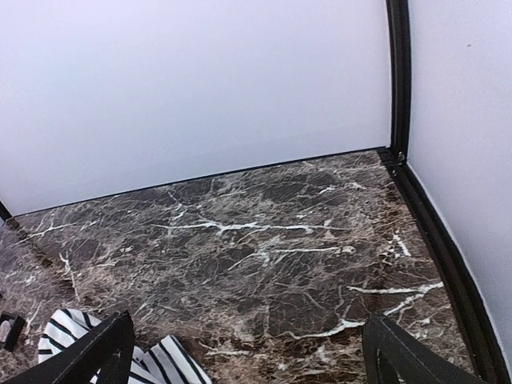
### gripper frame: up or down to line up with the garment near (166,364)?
down

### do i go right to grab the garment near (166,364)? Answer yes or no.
no

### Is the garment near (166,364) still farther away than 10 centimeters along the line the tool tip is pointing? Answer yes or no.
no

